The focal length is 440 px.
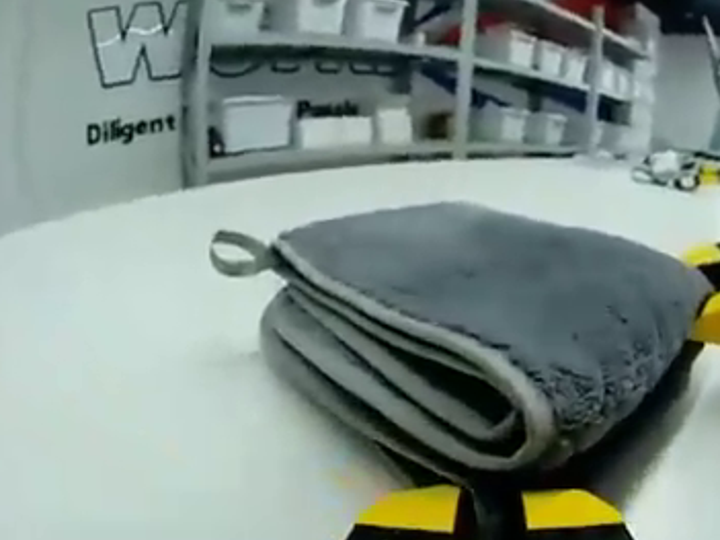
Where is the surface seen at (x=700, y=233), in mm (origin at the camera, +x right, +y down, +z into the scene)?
(462, -59, 465)

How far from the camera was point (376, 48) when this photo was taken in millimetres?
2034

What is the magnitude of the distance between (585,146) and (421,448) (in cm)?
389.3

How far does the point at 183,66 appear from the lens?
2.169 meters

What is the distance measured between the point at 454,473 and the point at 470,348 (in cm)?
3.7

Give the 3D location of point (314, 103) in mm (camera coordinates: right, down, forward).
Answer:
(-334, -1049, 2655)

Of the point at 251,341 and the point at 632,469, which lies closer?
the point at 632,469

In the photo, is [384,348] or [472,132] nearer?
[384,348]

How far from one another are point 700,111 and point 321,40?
4.895 meters

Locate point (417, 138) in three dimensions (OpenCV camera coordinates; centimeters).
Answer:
(36.1, -89.5, 286.6)

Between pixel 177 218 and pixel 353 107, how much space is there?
2.447 meters

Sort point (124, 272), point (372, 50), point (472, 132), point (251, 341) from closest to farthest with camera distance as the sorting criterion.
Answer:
point (251, 341)
point (124, 272)
point (372, 50)
point (472, 132)

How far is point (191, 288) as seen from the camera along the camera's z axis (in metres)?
0.329

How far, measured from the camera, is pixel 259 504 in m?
0.136

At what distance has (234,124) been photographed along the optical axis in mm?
2071

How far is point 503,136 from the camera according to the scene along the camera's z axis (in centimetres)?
295.3

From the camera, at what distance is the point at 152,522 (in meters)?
0.125

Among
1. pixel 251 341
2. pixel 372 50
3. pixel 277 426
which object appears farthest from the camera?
pixel 372 50

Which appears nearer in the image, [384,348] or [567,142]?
[384,348]

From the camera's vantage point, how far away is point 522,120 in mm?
2979

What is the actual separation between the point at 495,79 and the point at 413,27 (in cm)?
101.0

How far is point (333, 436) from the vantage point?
16.9cm

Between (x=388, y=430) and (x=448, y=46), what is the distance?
3.352 m
